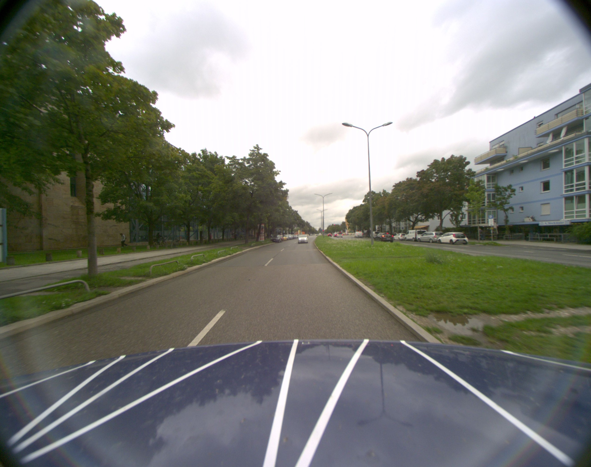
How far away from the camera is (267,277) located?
8.10m

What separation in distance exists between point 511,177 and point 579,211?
36.2 ft

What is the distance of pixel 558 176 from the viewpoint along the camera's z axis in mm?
24082

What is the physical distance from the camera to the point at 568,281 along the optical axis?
5.79m

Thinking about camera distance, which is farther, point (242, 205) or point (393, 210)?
point (393, 210)

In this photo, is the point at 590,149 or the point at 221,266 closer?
the point at 221,266

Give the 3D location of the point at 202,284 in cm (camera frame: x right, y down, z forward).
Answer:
(-327, 169, 721)

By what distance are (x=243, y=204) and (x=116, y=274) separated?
726 inches

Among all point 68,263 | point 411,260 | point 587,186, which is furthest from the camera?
point 587,186

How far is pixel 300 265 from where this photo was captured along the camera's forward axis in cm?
1052

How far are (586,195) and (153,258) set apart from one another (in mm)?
39112

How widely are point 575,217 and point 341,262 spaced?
28988mm

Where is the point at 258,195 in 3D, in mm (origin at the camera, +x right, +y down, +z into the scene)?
(-4735, -5037, 26016)

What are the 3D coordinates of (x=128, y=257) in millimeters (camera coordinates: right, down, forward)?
(-11596, 1515, 14327)

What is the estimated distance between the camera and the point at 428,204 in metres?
37.3

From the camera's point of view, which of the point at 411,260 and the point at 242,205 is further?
the point at 242,205

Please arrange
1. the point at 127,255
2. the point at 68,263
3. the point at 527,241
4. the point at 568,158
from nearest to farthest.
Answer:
the point at 68,263
the point at 127,255
the point at 568,158
the point at 527,241

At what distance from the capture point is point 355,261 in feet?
34.5

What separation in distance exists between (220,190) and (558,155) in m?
39.6

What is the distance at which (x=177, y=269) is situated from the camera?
902 centimetres

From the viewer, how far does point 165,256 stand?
50.1ft

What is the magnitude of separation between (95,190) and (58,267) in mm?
21951

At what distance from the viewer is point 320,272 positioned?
8645 mm
